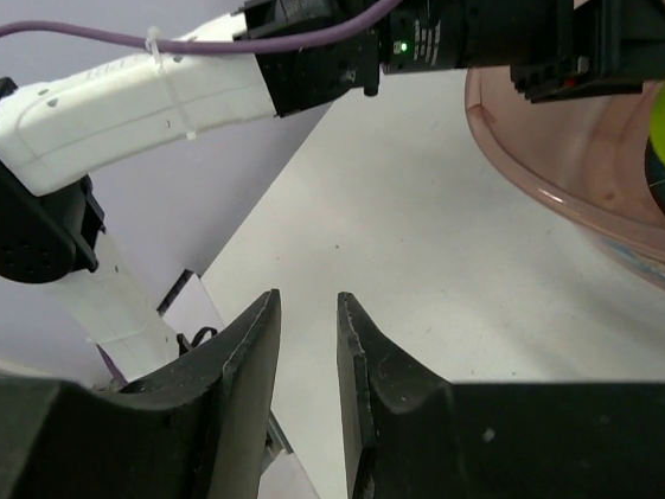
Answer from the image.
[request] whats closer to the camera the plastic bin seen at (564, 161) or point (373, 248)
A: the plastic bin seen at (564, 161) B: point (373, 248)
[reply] A
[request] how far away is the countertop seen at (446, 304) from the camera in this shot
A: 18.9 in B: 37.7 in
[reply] A
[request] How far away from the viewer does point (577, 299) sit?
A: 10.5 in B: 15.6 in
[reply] B
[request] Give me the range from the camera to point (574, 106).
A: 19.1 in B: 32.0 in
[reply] A
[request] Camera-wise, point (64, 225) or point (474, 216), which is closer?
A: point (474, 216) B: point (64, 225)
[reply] B
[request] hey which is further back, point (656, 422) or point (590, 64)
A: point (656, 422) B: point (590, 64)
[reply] B
